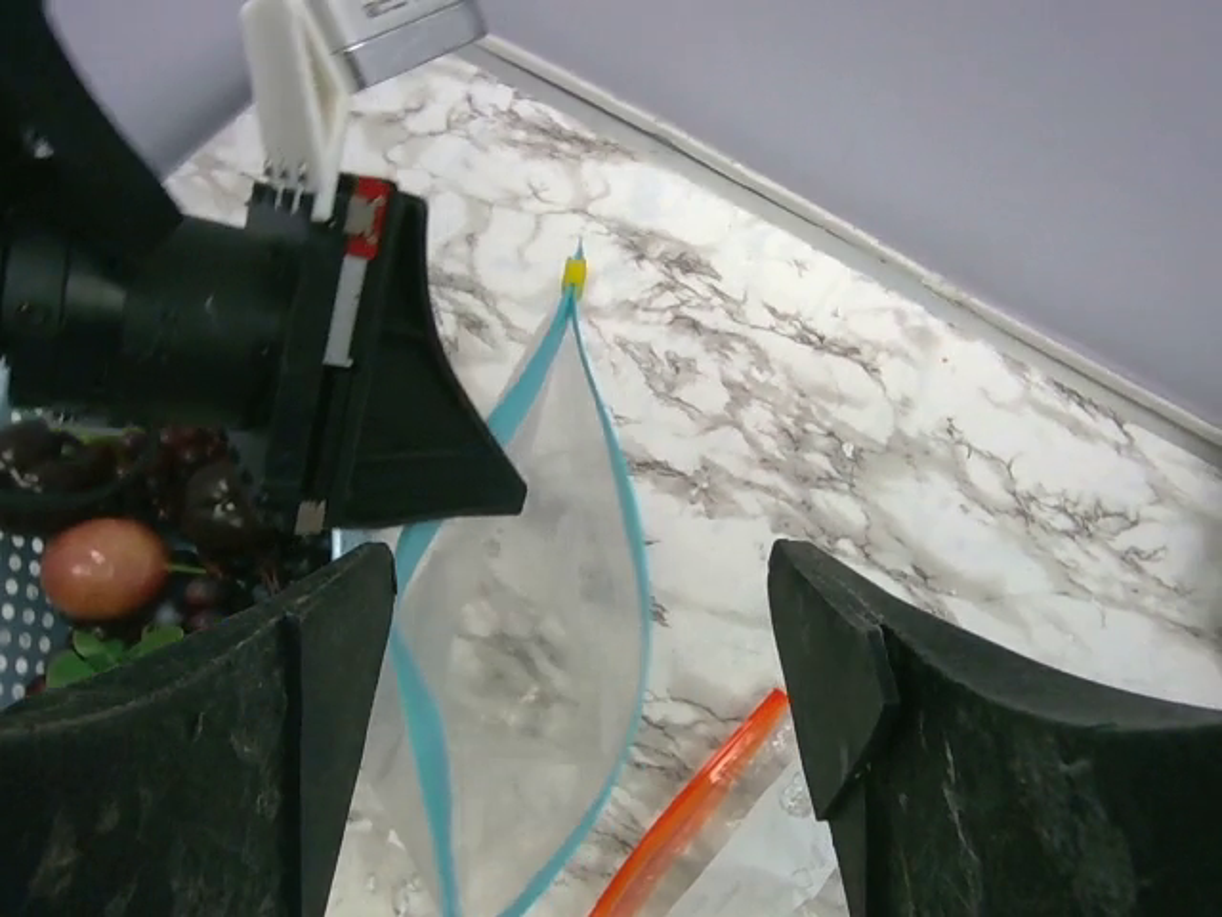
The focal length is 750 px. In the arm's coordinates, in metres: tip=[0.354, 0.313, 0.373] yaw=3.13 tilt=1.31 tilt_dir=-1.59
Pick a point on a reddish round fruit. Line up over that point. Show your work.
Reddish round fruit: at (104, 568)
Going straight down, the gripper lands at: (587, 725)
Error right in the picture ≈ -0.271 m
Error up in the picture ≈ 0.079 m
Picture right, in the arm's axes = (cos(yaw), sin(yaw)) = (cos(3.13), sin(3.13)) = (-1.000, 0.012)
Picture up, in the arm's axes = (-sin(yaw), cos(yaw)) = (-0.012, -1.000)
Move = error right × picture right + error up × picture up = -0.271 × (-1.000, 0.012) + 0.079 × (-0.012, -1.000) = (0.270, -0.082) m
New position = tip + move = (0.354, 0.313) + (0.270, -0.082) = (0.624, 0.231) m
Length of the move = √(0.270² + (-0.082)²) = 0.282 m
Lined up to begin with (within 0.02 m)? 0.282 ≥ 0.02, so no
